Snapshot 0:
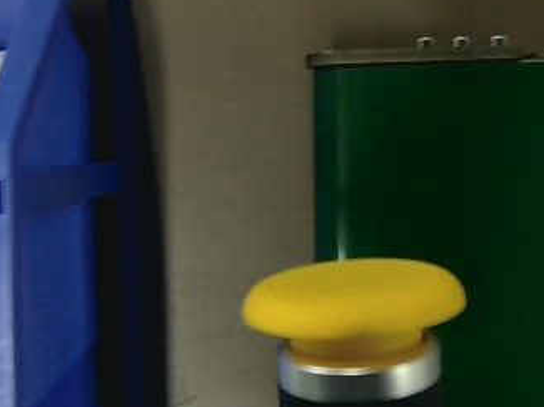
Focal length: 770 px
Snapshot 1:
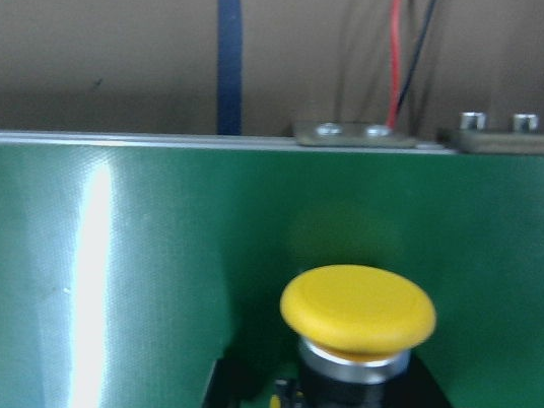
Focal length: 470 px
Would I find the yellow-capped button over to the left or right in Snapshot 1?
right

